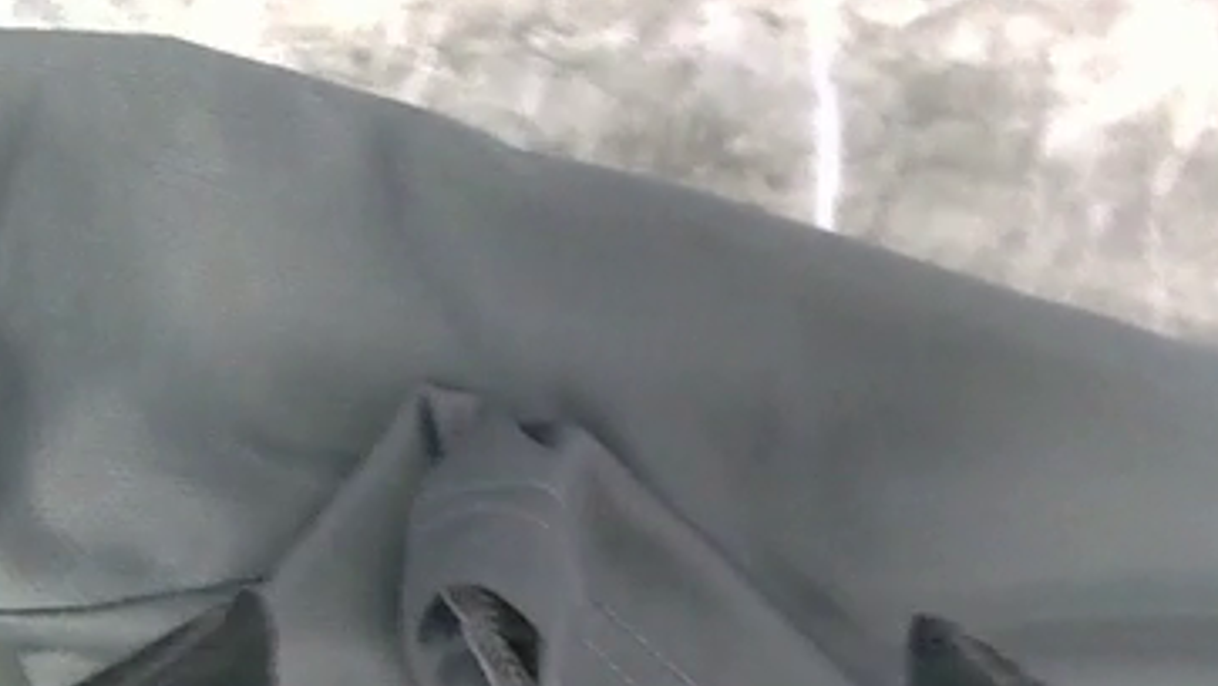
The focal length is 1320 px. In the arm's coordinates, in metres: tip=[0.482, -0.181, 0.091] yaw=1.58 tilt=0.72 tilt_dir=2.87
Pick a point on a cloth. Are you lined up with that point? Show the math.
Cloth: pixel (593, 472)
Spot straight below the gripper: (525, 542)
Gap right in the picture ~ 0.014 m
Gap up in the picture ~ 0.007 m
Picture right, in the arm's axes = (cos(yaw), sin(yaw)) = (cos(1.58), sin(1.58)) = (-0.009, 1.000)
Picture up, in the arm's axes = (-sin(yaw), cos(yaw)) = (-1.000, -0.009)
Move = gap right * picture right + gap up * picture up = 0.014 * (-0.009, 1.000) + 0.007 * (-1.000, -0.009) = (-0.007, 0.014) m
Goal = tip + move = (0.482, -0.181) + (-0.007, 0.014) = (0.475, -0.167) m
Length of the move = sqrt((-0.007)**2 + 0.014**2) = 0.016 m
Lined up (within 0.02 m)? 0.016 < 0.02, so yes
